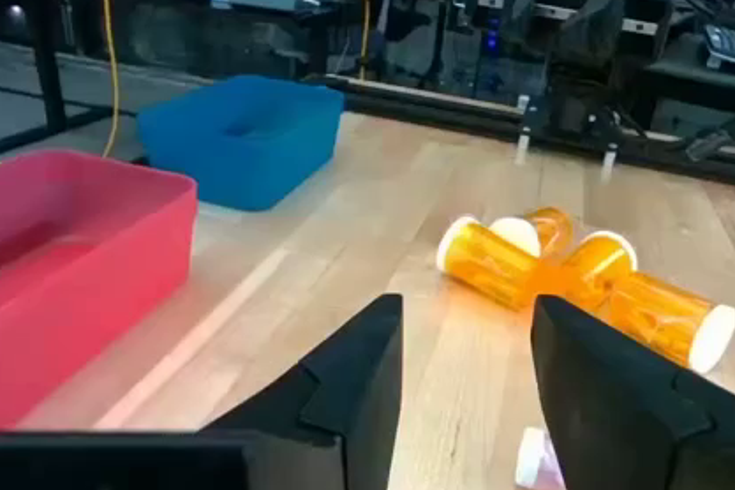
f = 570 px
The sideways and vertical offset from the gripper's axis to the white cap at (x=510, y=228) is 57mm to the right and 87mm down.
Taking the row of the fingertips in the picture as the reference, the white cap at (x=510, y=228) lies above it.
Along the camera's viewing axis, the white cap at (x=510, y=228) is 416mm out.
